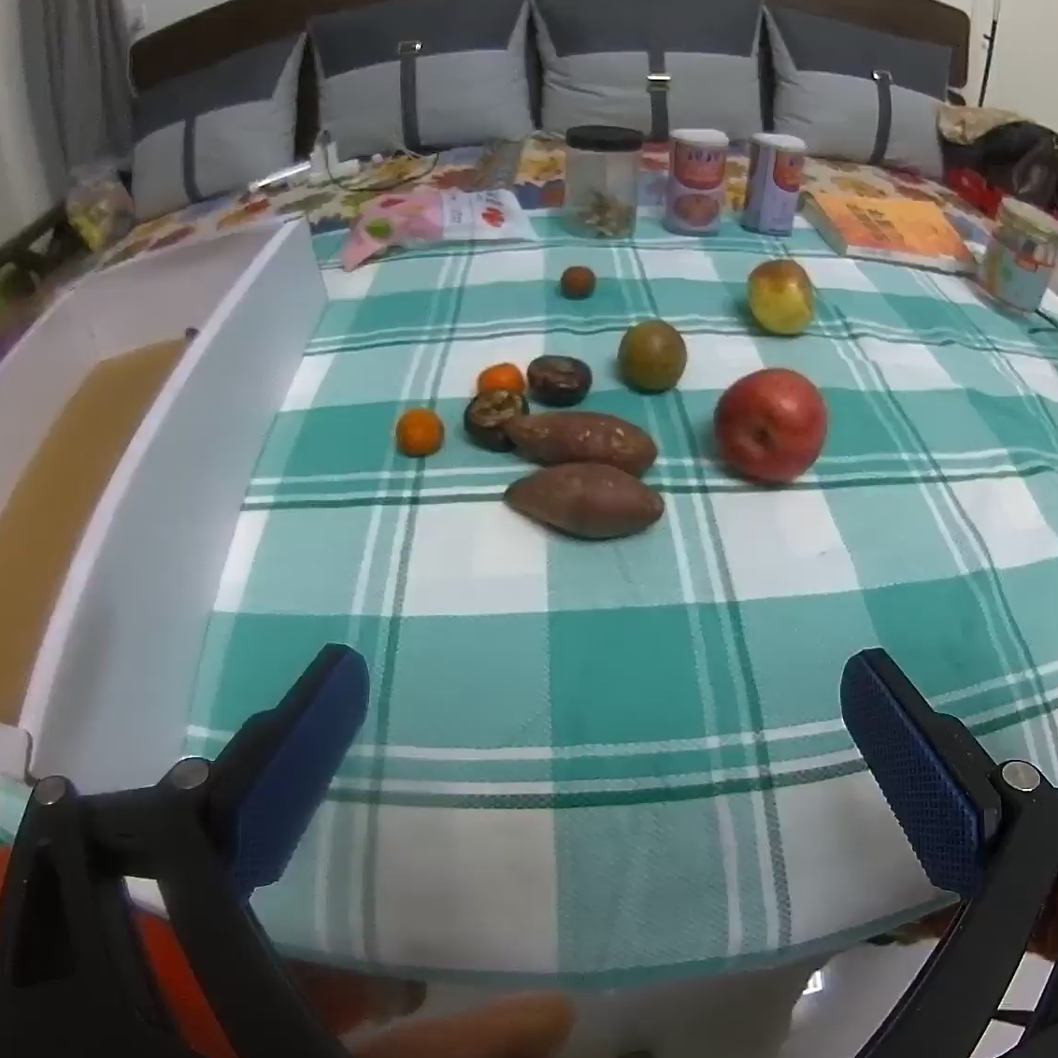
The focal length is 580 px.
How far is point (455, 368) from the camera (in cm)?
42.6
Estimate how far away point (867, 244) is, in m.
0.586
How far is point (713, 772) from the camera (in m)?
0.228
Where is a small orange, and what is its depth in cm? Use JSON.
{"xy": [419, 431], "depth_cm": 35.0}
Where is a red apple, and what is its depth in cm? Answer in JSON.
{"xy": [772, 414], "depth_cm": 31.0}
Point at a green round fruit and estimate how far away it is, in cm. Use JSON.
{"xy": [652, 350], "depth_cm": 38.3}
